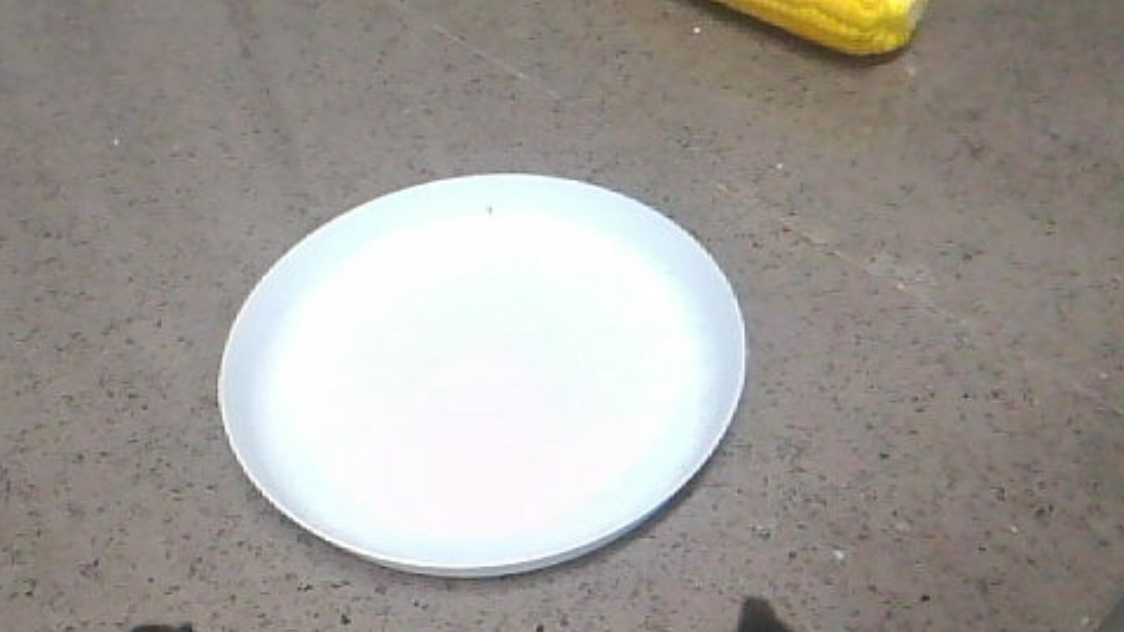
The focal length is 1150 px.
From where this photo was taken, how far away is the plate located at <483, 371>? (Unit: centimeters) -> 41.7 cm
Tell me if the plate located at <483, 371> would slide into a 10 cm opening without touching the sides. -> no
